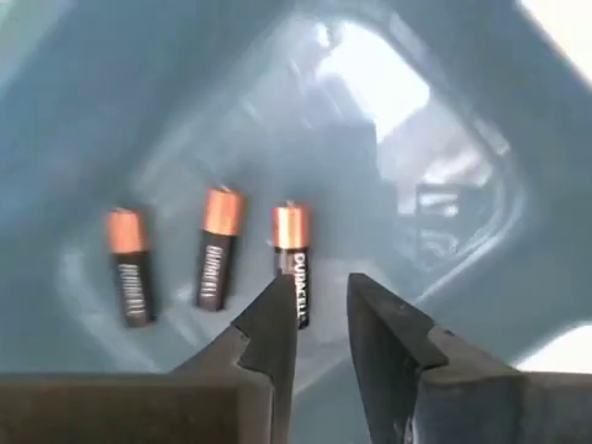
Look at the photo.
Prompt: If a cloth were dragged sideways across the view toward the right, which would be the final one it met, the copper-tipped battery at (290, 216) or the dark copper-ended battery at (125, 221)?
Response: the copper-tipped battery

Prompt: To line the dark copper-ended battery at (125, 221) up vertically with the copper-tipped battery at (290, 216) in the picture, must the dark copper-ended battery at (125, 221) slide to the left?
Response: no

